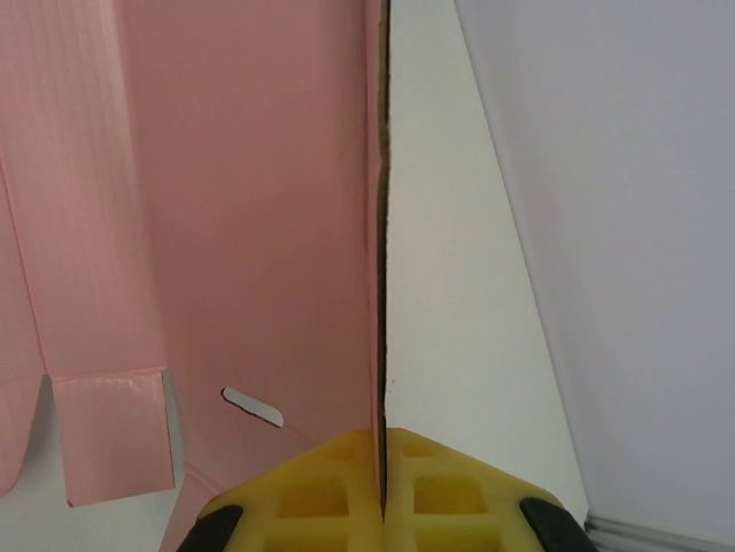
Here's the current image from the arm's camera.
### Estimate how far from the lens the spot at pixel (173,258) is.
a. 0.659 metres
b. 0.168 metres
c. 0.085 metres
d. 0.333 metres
b.

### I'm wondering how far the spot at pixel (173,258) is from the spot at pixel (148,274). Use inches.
0.6 inches

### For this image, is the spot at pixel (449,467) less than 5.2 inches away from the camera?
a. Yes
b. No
a.

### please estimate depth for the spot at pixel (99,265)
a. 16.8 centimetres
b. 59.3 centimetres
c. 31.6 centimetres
a.

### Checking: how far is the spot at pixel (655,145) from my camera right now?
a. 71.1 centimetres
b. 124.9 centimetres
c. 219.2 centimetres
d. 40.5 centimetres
d.

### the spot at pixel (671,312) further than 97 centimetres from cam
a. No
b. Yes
a.

